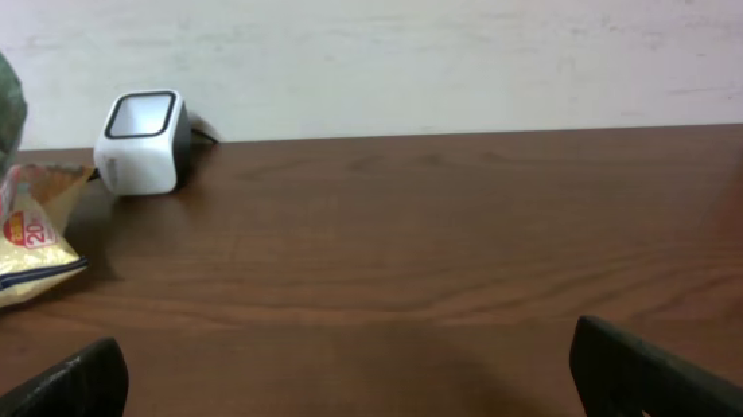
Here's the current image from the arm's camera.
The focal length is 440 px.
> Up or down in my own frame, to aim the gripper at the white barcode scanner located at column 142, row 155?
Go down.
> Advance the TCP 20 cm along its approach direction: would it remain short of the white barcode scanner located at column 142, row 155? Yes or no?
yes
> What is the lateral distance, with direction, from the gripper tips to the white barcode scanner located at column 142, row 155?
Best guess: 21.3 cm to the left.
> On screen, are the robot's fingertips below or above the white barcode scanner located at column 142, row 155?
The robot's fingertips appear below the white barcode scanner located at column 142, row 155 in the shot.
